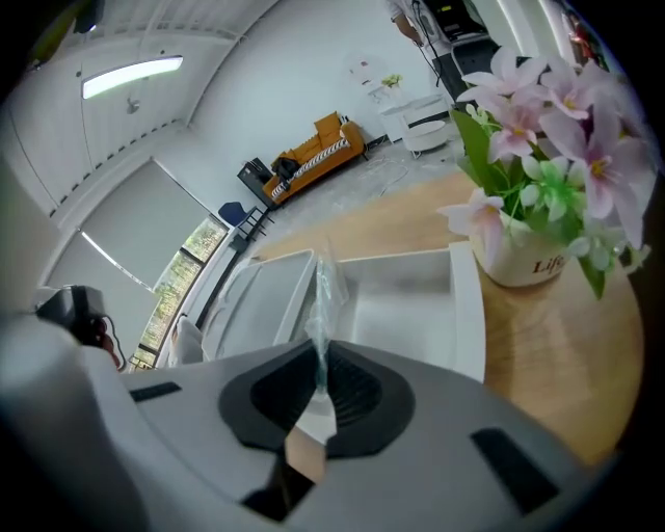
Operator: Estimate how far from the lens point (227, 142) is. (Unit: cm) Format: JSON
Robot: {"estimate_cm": 233.1}
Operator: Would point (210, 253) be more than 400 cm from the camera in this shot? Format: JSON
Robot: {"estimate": false}
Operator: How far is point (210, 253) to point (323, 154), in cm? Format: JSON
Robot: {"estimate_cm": 263.5}
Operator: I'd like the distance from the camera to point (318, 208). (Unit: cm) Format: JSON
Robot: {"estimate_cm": 182.8}
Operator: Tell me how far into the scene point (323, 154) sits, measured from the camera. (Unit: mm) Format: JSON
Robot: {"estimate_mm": 1918}
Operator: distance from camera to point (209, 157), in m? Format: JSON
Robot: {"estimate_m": 2.424}
